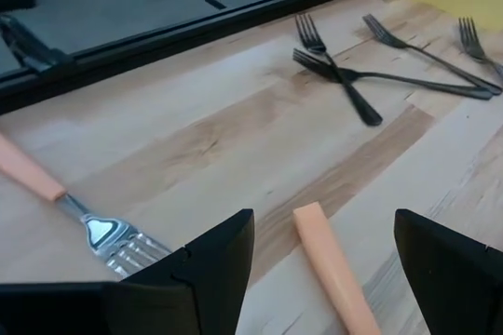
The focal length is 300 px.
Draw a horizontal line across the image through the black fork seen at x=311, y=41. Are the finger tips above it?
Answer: No.
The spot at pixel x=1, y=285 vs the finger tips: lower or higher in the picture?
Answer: In the picture, the spot at pixel x=1, y=285 appears lower than the finger tips.
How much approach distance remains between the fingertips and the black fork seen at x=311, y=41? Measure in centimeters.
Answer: I'd say 26.7 centimeters.
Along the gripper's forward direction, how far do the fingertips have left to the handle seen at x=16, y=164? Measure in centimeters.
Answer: 8.6 centimeters.
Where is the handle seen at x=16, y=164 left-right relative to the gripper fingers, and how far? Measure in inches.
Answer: 7.6 inches to the left to line up with the handle seen at x=16, y=164.
